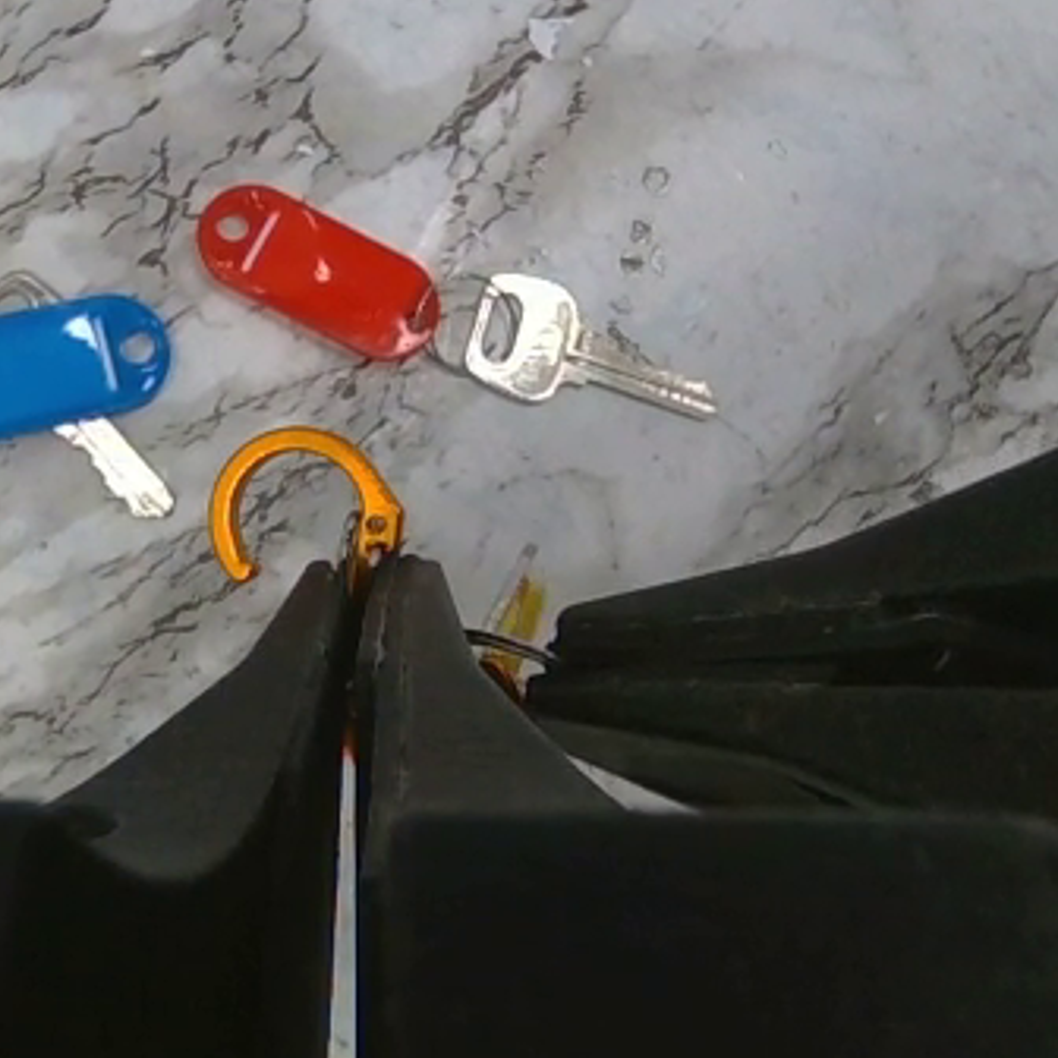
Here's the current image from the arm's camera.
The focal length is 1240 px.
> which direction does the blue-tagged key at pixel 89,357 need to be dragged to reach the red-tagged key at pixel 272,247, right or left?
right
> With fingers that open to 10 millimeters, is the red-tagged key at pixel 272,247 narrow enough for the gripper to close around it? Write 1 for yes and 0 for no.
0
